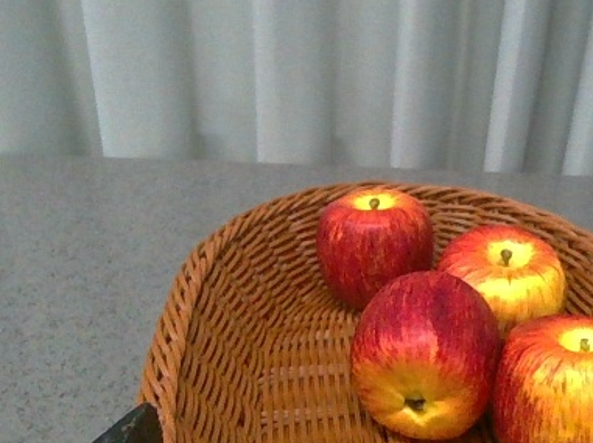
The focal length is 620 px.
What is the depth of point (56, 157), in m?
0.66
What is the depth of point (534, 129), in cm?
65.9
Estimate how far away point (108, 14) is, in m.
0.58
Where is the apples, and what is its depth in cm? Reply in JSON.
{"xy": [425, 353], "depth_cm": 25.7}
